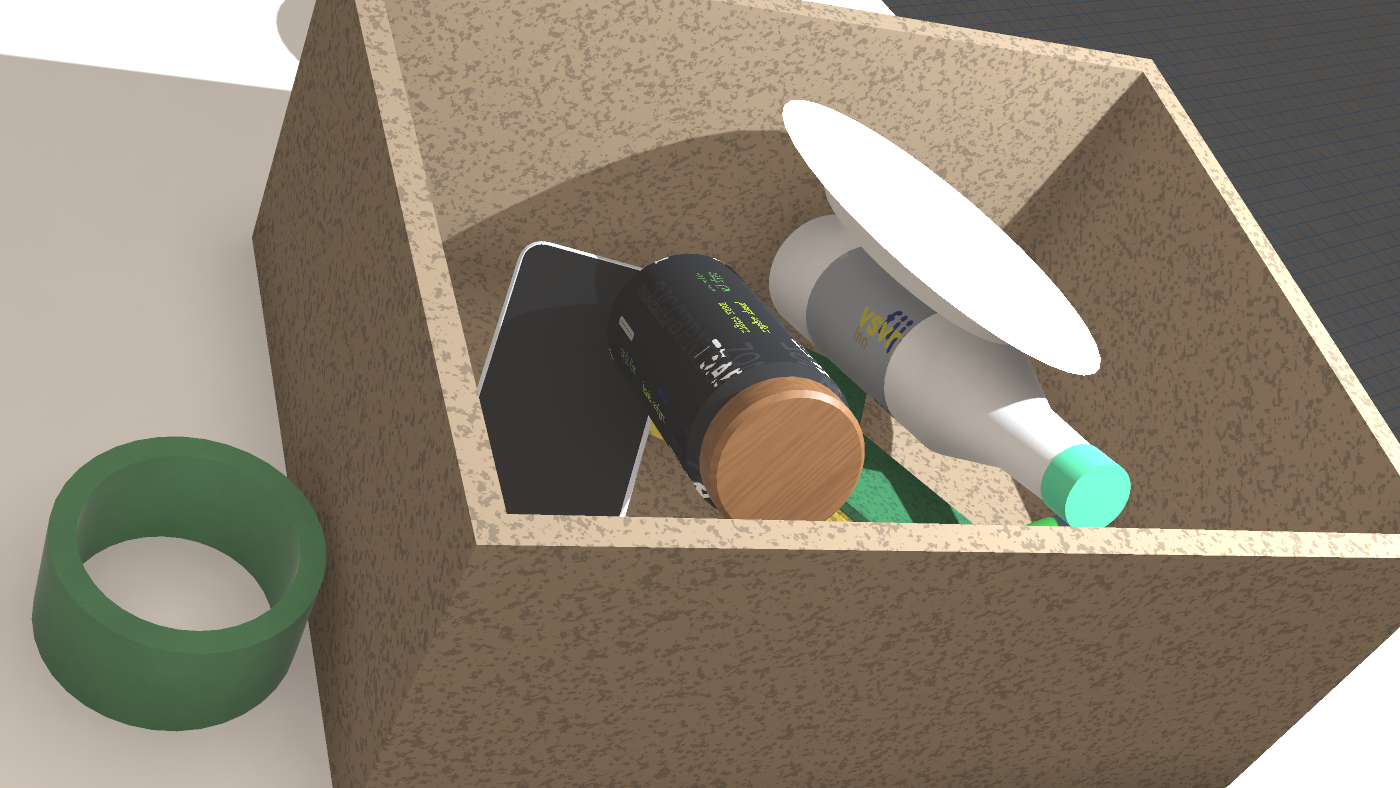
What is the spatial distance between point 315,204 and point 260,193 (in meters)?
0.14

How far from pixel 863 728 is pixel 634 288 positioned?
18.9cm

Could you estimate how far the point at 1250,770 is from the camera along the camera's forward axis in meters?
0.81

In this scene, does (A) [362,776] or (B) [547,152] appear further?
(B) [547,152]

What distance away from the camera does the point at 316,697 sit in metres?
0.65

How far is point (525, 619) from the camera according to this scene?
0.54m

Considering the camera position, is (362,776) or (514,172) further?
(514,172)

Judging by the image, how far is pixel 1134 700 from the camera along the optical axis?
0.70 meters

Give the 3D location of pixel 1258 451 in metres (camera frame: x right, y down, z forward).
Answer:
(0.241, 0.025, 0.770)

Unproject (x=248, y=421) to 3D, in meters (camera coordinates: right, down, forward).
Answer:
(-0.184, 0.011, 0.728)

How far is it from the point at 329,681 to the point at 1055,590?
0.26 m

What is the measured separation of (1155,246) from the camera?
2.747 feet

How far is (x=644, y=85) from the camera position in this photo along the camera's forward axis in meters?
0.78

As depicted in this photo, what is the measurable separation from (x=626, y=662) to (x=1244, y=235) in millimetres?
371

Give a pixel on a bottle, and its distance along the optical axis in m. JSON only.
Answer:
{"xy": [939, 374], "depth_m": 0.743}

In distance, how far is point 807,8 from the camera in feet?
2.54

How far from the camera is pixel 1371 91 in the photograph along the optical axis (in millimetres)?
3411

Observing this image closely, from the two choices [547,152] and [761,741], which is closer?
[761,741]
